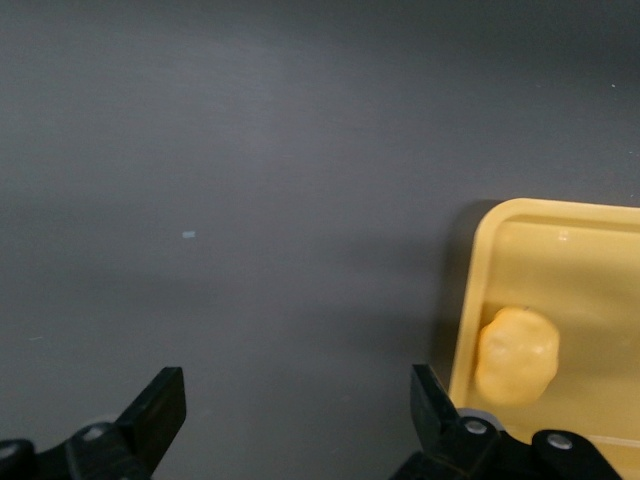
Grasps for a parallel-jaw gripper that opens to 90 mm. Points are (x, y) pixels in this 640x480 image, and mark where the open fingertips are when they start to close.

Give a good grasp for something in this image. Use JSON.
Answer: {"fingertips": [[466, 346], [559, 358]]}

